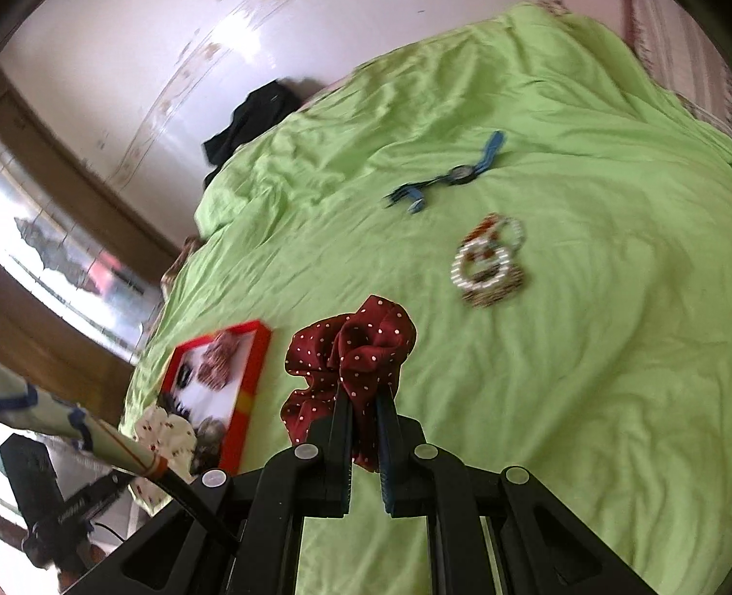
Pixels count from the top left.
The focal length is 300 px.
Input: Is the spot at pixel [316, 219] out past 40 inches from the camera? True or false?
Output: False.
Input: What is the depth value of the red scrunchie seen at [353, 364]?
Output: The red scrunchie seen at [353, 364] sits about 4.0 inches away.
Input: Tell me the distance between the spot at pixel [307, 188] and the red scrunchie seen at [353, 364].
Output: I'd say 22.3 inches.
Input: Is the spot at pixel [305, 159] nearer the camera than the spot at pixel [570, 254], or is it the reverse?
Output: The spot at pixel [570, 254], by the look of it.
